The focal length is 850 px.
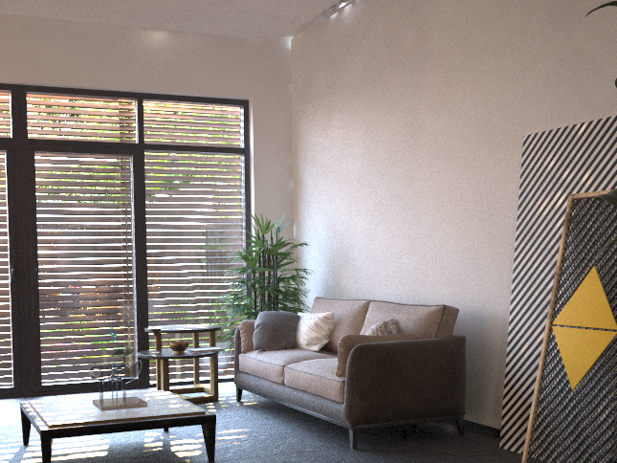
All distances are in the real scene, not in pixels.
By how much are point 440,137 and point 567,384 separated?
238 cm

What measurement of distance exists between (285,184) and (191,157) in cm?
101

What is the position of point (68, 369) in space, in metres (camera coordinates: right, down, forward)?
(-2.33, 1.34, 8.07)

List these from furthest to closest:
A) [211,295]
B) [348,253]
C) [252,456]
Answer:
[211,295] → [348,253] → [252,456]

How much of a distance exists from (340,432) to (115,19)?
14.0 feet

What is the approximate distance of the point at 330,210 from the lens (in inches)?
321

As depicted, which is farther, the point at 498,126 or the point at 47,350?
the point at 47,350

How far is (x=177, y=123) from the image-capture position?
8.65m

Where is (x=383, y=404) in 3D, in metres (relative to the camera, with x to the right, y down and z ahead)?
(0.49, 1.13, 5.47)

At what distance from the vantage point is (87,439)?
5.82 meters

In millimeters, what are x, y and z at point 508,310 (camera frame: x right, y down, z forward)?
(1344, 532, 5698)

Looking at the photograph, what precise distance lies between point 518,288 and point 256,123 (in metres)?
4.14

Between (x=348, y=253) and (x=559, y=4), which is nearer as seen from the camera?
(x=559, y=4)

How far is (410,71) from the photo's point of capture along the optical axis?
6.87 metres

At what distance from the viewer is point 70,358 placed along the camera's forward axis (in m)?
8.09

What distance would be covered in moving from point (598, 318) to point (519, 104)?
1.65m

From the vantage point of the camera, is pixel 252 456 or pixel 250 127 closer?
pixel 252 456

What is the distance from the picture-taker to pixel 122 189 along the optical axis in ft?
27.5

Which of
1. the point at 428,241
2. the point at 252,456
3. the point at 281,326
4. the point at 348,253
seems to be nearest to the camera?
the point at 252,456

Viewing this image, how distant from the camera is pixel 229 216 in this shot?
884cm

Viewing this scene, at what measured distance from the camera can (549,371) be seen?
488cm

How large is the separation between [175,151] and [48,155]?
125cm

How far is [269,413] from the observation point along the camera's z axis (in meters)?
6.77
